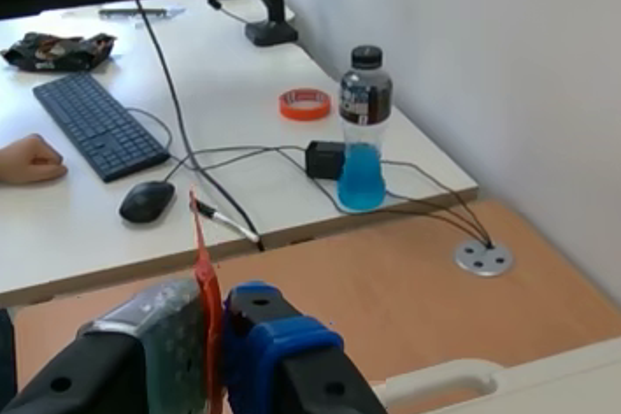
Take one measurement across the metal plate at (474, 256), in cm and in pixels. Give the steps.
True size ≈ 7.3 cm
Edge pixels: (454, 255), (512, 263)
Size in pixels = √((512 − 454)² + (263 − 255)²) = 59 px
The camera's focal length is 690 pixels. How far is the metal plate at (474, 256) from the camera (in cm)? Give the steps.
Depth = focal length × true size ÷ size in pixels = 690 × 7.3 ÷ 59 = 85.4 cm
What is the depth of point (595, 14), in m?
0.746
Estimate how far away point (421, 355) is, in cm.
77.1
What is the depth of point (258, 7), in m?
1.603
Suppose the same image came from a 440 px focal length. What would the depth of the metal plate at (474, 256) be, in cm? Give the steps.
Depth = focal length × true size ÷ size in pixels = 440 × 7.3 ÷ 59 = 54.4 cm
